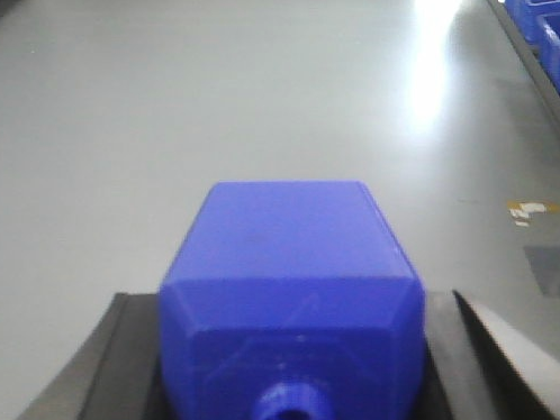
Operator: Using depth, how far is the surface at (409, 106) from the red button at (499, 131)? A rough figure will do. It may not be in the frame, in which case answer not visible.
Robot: not visible
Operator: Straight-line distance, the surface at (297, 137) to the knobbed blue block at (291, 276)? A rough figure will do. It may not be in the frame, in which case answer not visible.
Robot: 1.9 m.
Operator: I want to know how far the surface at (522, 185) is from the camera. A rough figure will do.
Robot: 1.7 m.
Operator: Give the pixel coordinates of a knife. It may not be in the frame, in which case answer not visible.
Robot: not visible
